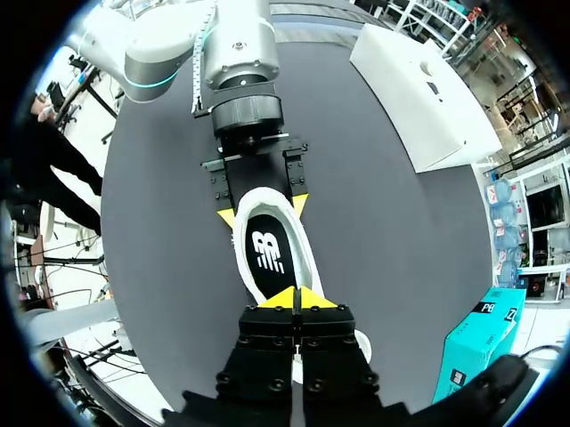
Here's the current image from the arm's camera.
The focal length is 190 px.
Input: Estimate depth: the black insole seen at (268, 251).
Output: Approximately 0.228 meters.
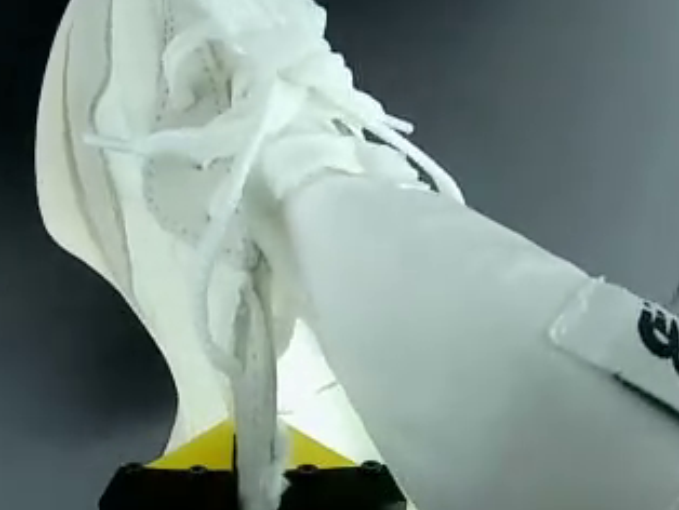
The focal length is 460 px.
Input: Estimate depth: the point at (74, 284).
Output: Approximately 0.211 meters.
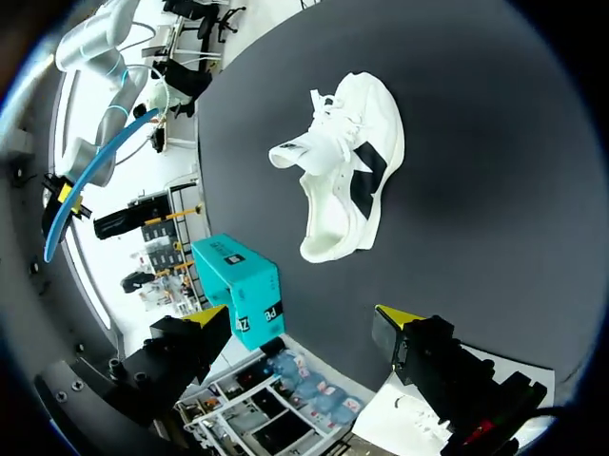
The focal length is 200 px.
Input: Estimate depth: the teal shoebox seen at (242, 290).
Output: Approximately 0.502 meters.
